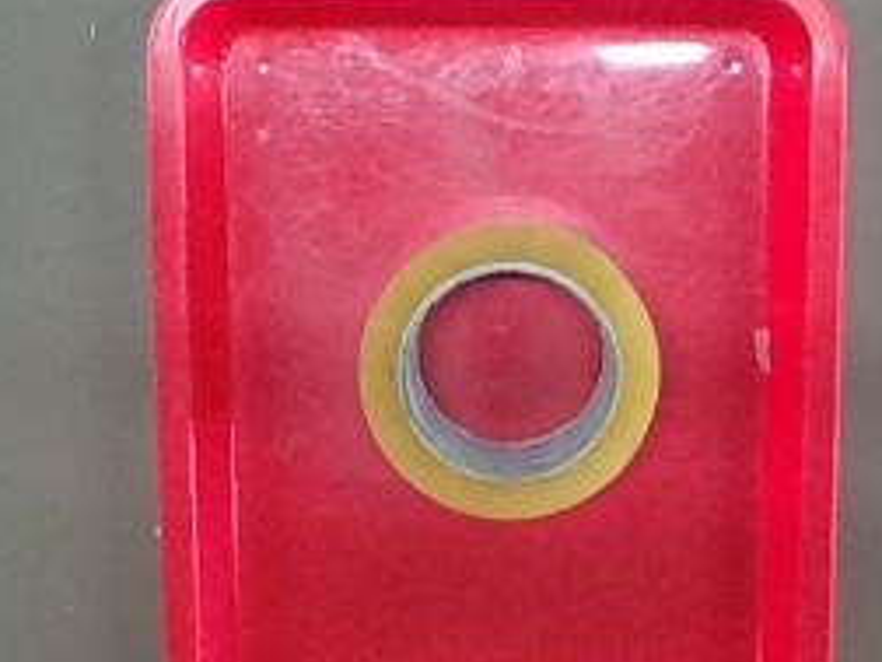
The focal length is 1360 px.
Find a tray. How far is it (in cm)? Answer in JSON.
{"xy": [799, 306], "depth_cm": 53.6}
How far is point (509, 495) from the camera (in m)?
0.51
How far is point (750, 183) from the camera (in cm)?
54.7
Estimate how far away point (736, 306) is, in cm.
55.3
